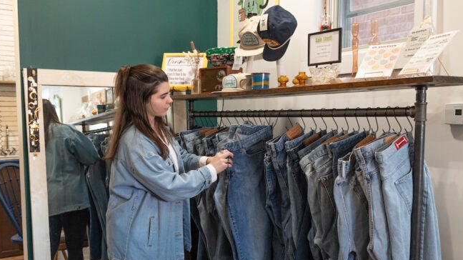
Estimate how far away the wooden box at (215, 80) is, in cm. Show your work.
Opposite edges: (198, 76), (242, 72)
Actual size ≈ 24.6 cm
Size in the image = √((242 - 198)² + (76 - 72)²) = 44 px
Focal length ≈ 490 px
Depth = focal length × actual size / size in the image = 490 × 24.6 / 44 = 274.0 cm
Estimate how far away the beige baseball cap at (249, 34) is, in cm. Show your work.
Opposite edges: (254, 15), (248, 56)
Actual size ≈ 20.7 cm
Size in the image = √((254 - 248)² + (56 - 15)²) = 41 px
Depth = focal length × actual size / size in the image = 490 × 20.7 / 41 = 247.4 cm
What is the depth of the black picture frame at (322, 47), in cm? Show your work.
Opposite edges: (325, 30), (325, 64)
Actual size ≈ 15.2 cm
Size in the image = 64 - 30 = 34 px
Depth = focal length × actual size / size in the image = 490 × 15.2 / 34 = 219.1 cm
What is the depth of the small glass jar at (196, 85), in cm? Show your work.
Opposite edges: (195, 78), (195, 94)
Actual size ≈ 9.7 cm
Size in the image = 94 - 78 = 16 px
Depth = focal length × actual size / size in the image = 490 × 9.7 / 16 = 297.1 cm
